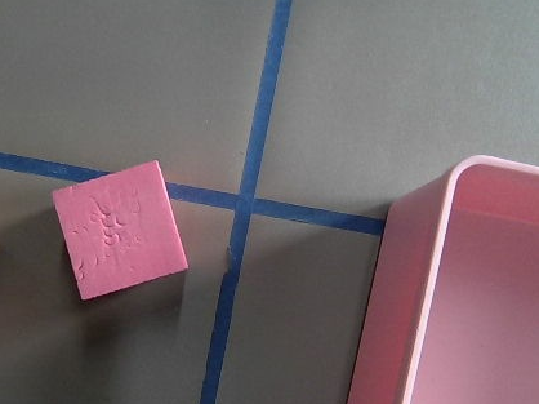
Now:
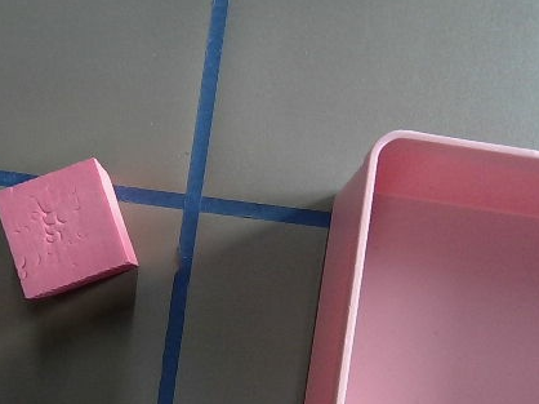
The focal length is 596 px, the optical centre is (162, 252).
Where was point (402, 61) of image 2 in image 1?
[468, 68]
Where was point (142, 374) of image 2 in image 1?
[186, 373]
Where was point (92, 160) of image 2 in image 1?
[154, 163]
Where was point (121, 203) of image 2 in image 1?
[173, 201]
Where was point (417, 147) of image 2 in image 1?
[496, 173]
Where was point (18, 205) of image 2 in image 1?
[77, 206]
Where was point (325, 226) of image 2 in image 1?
[377, 234]
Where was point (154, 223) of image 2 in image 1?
[204, 223]
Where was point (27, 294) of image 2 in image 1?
[84, 296]
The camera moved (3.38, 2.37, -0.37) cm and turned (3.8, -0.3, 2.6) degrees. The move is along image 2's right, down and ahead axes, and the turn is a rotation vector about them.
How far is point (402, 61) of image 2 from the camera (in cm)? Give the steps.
In image 1: (468, 68)
Lens distortion: small
With the camera's turn undone = (468, 68) rotated by (-3.8, 0.3, -2.6) degrees = (459, 97)
Disparity in x = 459 − 402 = 57 px
Pixels from centre = 459 − 162 = 297 px
Depth = (focal length × move right − pixels from centre × move ahead) / disparity = (596 × 3.38 − 297 × (-0.37)) / 57 = (2014.48 − (-109.89)) / 57 = 2124.37 / 57 = 37.3 cm
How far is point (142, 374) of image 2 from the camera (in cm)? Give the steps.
In image 1: (186, 373)
Lens distortion: small
With the camera's turn undone = (186, 373) rotated by (-3.8, 0.3, -2.6) degrees = (196, 413)
Disparity in x = 196 − 142 = 54 px
Pixels from centre = 196 − 162 = 34 px
Depth = (focal length × move right − pixels from centre × move ahead) / disparity = (596 × 3.38 − 34 × (-0.37)) / 54 = (2014.48 − (-12.58)) / 54 = 2027.06 / 54 = 37.5 cm
